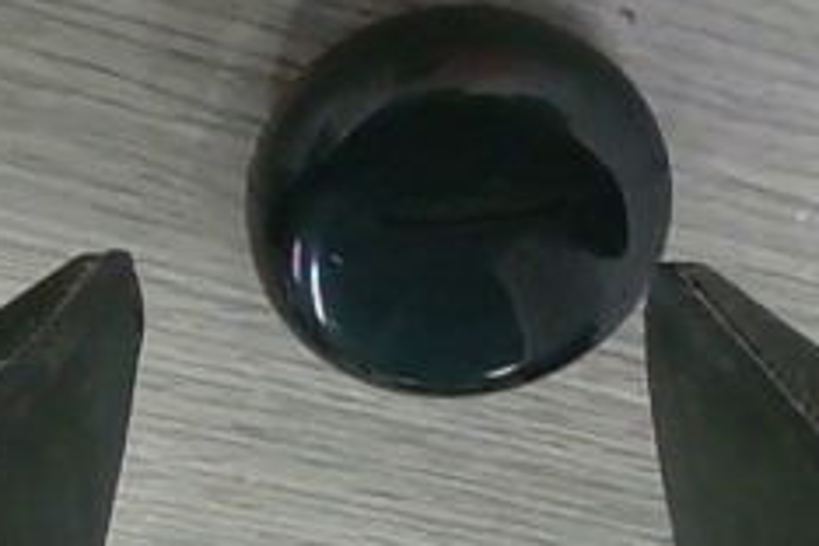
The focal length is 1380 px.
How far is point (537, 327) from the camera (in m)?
0.158
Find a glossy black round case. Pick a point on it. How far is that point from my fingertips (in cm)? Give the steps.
Where the fingertips would meet: pixel (388, 289), depth ≈ 14.9 cm
Glossy black round case: pixel (456, 197), depth ≈ 15.1 cm
Forward = object depth - fingertip depth = 15.1 - 14.9 = 0.2 cm
Right of the fingertips ≈ 0.7 cm
Down from the fingertips ≈ -1.0 cm
Distance = √(forward² + right² + down²) = √(0.2² + 0.7² + (-1.0)²) = 1.2 cm
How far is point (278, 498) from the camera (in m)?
0.196
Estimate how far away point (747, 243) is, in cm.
18.1
